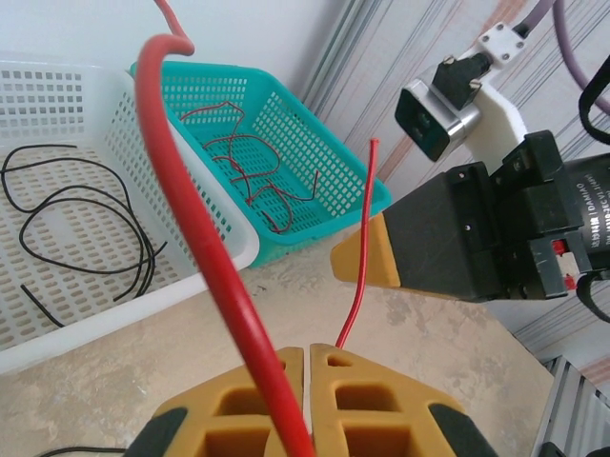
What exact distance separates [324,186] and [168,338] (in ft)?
1.16

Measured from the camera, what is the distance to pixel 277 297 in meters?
0.48

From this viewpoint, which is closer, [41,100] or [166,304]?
[166,304]

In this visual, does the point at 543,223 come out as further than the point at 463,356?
No

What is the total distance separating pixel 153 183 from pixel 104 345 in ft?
0.65

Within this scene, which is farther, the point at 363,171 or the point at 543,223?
the point at 363,171

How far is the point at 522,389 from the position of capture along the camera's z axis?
56.1cm

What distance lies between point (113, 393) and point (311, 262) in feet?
0.98

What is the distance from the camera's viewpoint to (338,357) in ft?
0.27

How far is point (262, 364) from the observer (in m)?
0.04

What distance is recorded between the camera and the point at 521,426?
51.0 centimetres

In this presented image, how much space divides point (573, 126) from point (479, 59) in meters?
0.52

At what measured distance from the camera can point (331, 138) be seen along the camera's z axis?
0.61m

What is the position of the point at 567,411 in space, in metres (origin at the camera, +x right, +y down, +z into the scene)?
(0.413, 0.288, 0.569)

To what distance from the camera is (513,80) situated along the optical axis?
0.61m

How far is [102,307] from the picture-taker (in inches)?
14.32

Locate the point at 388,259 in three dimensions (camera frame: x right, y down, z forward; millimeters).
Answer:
(40, 15, 170)
